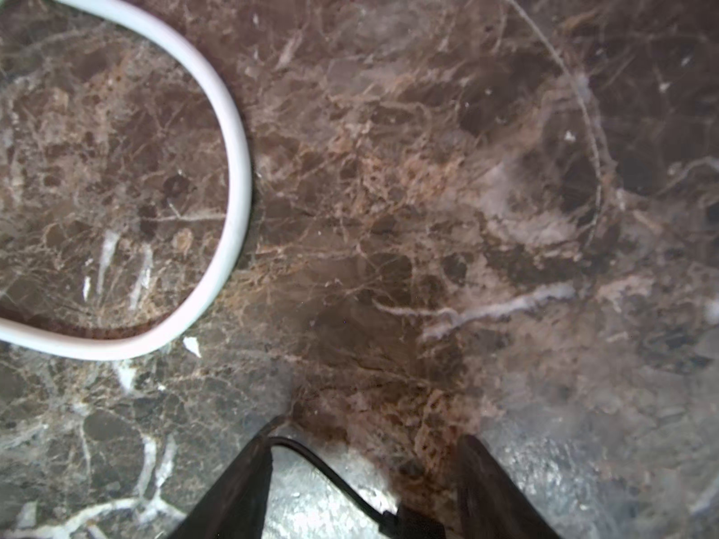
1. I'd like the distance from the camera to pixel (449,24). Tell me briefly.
Pixel (449,24) sits 9.9 cm from the camera.
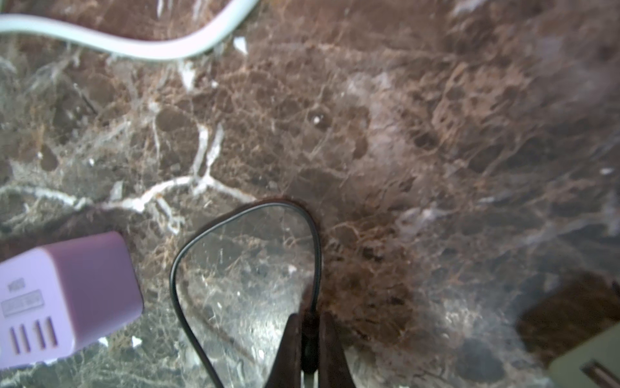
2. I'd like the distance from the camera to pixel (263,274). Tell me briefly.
Pixel (263,274) sits 10.4 cm from the camera.
